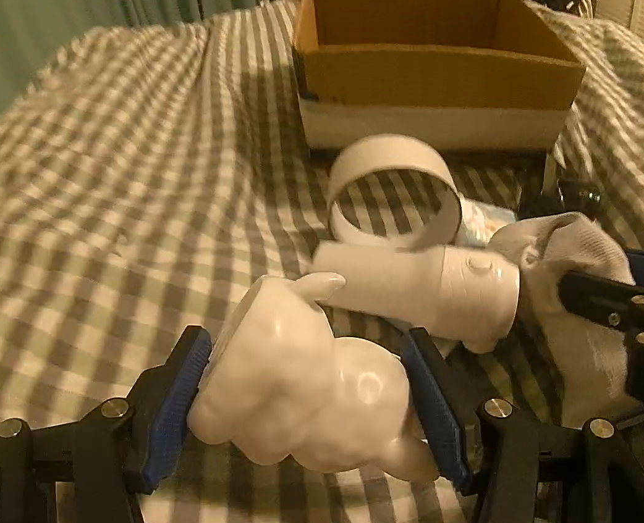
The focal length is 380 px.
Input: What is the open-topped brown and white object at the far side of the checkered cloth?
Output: A cardboard box
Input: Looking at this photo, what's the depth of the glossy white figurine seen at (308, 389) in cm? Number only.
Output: 7.8
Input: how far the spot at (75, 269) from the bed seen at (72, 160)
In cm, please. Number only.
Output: 9.4
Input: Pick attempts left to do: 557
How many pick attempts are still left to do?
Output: 557 pick attempts
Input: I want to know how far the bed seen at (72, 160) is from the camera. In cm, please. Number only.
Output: 20.3
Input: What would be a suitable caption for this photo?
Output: A gripper closes around a glossy white object on a rumpled checkered cloth.
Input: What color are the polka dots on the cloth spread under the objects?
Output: No polka dots; it's checkered
